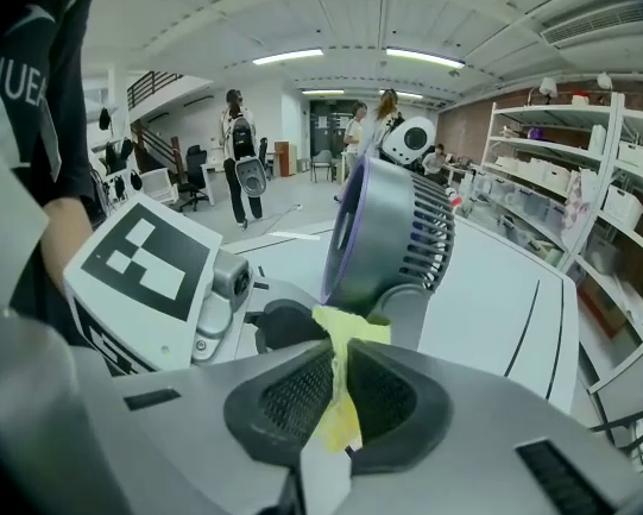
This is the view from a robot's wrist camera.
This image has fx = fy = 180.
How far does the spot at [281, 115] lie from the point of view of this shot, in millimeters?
Roughly 4114 mm from the viewpoint.
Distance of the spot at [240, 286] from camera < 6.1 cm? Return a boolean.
false
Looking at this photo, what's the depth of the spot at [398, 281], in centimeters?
I'd estimate 13.0 cm.
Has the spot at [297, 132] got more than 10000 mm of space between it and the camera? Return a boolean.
false
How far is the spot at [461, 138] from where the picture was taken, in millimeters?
Around 3244 mm.
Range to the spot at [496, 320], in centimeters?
Depth: 20.3 cm.
